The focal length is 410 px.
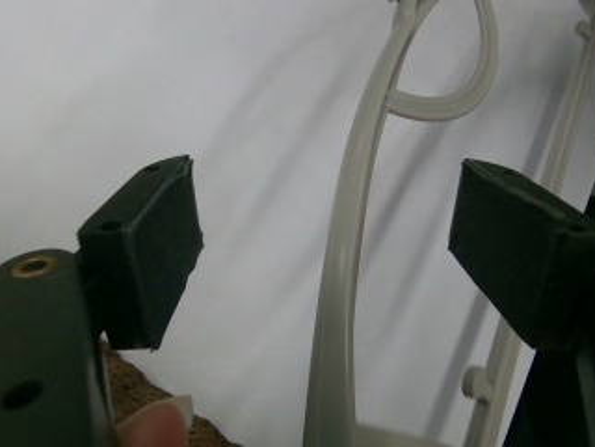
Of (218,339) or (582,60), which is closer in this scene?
(218,339)

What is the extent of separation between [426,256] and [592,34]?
269mm

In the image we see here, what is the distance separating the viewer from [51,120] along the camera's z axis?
0.286 meters

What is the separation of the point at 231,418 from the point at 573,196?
289 millimetres

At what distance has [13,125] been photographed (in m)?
0.282

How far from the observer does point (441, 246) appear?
0.916ft

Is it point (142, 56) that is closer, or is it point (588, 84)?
point (142, 56)

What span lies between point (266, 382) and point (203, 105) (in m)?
0.199

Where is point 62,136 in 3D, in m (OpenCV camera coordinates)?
(-0.164, -0.060, 0.282)

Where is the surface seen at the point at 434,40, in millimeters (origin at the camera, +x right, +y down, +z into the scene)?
(117, -157, 342)

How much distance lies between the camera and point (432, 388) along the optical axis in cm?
24.7

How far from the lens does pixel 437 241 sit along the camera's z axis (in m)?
0.281

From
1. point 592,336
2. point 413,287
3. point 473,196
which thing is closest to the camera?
point 592,336

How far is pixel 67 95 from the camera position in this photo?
0.293 m

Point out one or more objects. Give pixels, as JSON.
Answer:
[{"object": "bar", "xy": [341, 280]}]

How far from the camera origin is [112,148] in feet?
0.926

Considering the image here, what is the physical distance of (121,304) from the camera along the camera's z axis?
8.2cm

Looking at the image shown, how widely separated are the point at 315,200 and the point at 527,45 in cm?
24.3
